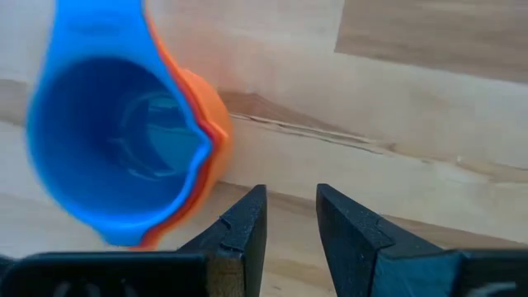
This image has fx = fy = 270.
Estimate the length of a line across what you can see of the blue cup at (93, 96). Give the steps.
Real span ≈ 9.1 cm
Opposite edges: (55, 21), (157, 223)
Span in the image = √((157 - 55)² + (223 - 21)²) = 226 px
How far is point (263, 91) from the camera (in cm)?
15.8
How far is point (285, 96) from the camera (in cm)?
15.7
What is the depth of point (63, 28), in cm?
10.5
